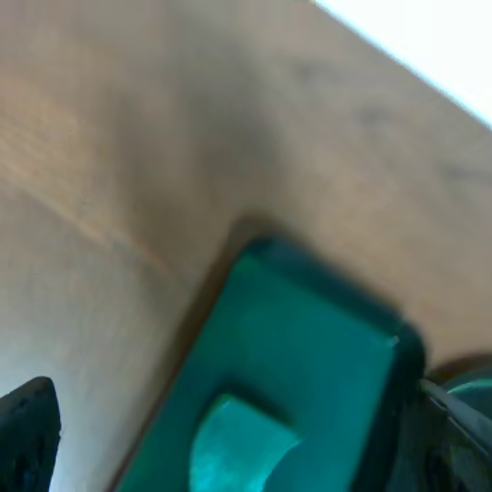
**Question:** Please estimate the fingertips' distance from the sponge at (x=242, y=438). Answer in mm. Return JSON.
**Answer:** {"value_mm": 246}

